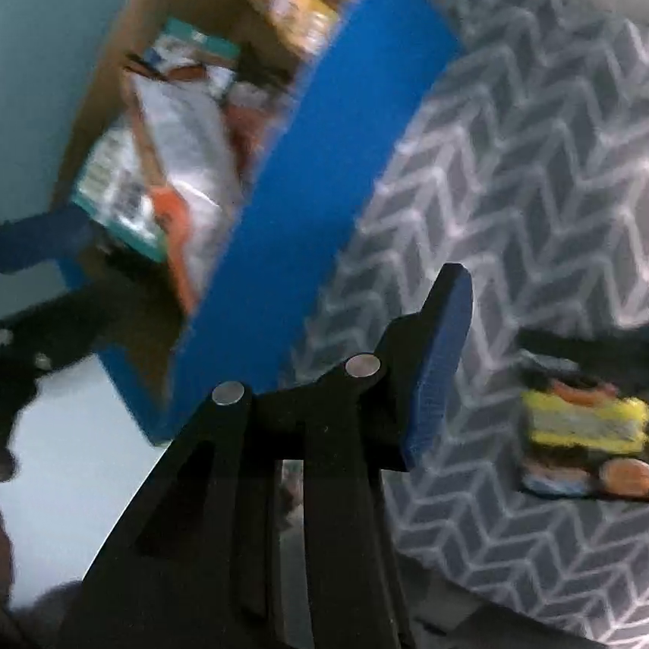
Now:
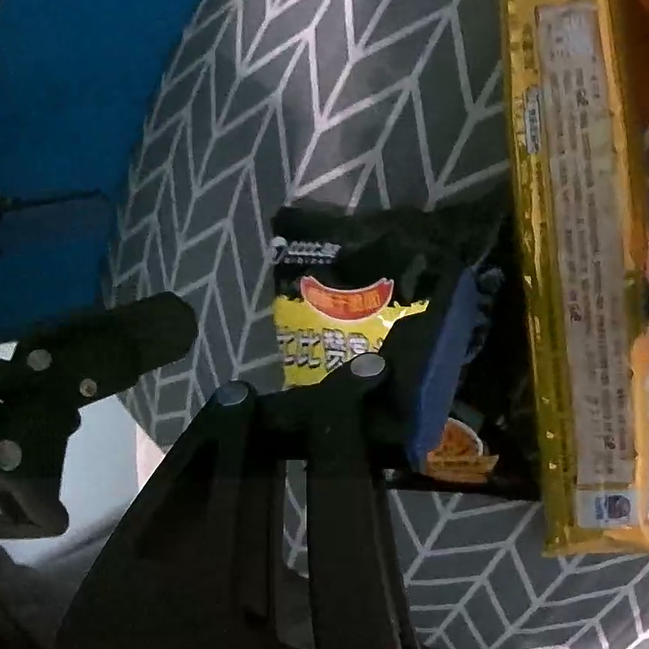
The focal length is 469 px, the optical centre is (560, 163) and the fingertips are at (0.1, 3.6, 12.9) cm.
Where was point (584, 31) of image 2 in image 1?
out of view
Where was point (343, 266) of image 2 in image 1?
[582, 376]
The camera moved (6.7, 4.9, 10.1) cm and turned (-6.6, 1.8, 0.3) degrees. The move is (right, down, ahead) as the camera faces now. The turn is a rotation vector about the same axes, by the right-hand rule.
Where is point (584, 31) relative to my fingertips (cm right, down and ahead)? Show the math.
Match in image 1: out of view, so can't triangulate
Depth ≈ 11.8 cm
Right of the camera = (x - centre x) * depth / focal length = (584 - 560) * 11.8 / 469 = 0.6 cm
Down from the camera = (y - centre y) * depth / focal length = (31 - 163) * 11.8 / 469 = -3.3 cm
Offset = (right, down, depth) - fingertips = (0.6, -3.3, 11.8) - (0.1, 3.6, 12.9) = (0.5, -6.9, -1.1) cm
Between the fingers? no
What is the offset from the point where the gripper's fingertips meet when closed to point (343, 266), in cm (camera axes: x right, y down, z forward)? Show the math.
Match in image 1: (582, 376)
Lens distortion: too large to triangulate
Depth ≈ 12.2 cm
Right of the camera ≈ -6.2 cm
Down from the camera ≈ 3.0 cm
Offset = (right, down, depth) - fingertips = (-6.2, 3.0, 12.2) - (0.1, 3.6, 12.9) = (-6.3, -0.6, -0.7) cm
Between the fingers? no
